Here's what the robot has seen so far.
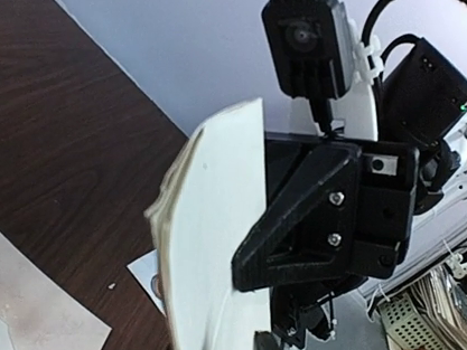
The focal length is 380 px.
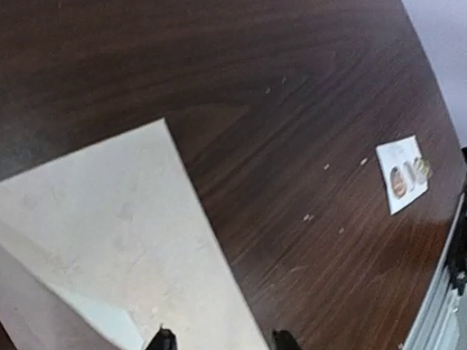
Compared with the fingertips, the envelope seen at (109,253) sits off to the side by 5.0 centimeters to the left.
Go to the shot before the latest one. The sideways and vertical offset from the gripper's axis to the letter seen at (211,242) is 0.4 centimeters to the left and 2.4 centimeters up.
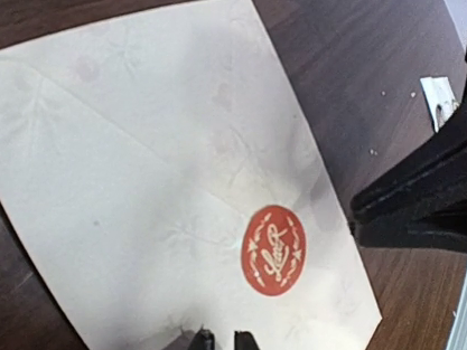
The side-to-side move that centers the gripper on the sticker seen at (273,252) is 1.6 centimeters to the right.
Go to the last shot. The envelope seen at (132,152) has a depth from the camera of 9.4 centimeters.
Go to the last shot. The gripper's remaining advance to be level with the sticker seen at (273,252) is 3.4 centimeters.
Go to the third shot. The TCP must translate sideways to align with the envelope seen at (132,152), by 2.4 centimeters to the left.
